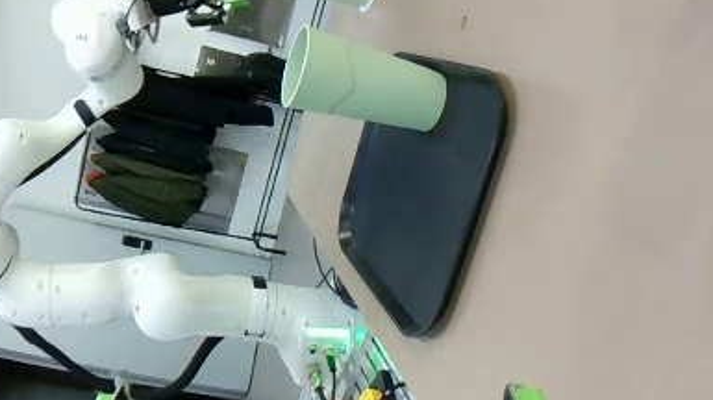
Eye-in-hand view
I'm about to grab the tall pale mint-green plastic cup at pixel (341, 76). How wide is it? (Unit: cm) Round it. 7 centimeters
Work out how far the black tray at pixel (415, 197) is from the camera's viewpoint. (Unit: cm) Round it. 70 centimeters
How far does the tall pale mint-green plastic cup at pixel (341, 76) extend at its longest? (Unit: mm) 169 millimeters
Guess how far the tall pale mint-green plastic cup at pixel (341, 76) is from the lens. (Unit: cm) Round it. 64 centimeters
